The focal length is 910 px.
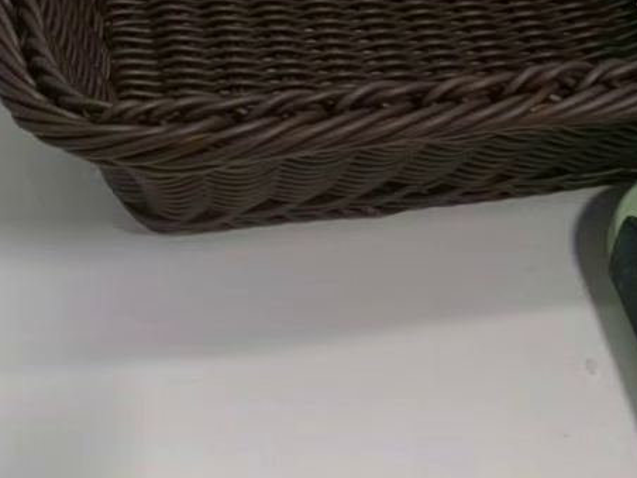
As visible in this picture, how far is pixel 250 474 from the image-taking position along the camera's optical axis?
0.915ft

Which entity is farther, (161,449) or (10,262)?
(10,262)

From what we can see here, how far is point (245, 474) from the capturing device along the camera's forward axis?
0.28m

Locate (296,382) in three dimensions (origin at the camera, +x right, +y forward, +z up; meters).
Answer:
(-0.008, 0.299, -0.047)

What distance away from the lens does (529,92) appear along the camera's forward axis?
0.816 feet

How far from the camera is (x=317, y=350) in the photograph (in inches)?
12.06

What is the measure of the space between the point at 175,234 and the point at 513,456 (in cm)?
13.6

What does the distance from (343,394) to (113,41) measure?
0.17 meters

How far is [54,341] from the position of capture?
0.963 feet

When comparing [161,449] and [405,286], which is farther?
[405,286]

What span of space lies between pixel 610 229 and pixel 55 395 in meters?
0.20

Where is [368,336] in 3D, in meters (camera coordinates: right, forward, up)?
(0.016, 0.312, -0.033)

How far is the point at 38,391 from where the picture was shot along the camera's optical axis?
11.15 inches

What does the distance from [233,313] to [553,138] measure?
11.7cm

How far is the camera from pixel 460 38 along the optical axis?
15.01 inches

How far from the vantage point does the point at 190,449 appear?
0.921ft

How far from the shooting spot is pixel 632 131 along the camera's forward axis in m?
0.30

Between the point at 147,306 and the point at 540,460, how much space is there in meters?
0.14

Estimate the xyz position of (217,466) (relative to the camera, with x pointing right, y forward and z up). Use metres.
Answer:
(-0.032, 0.279, -0.071)
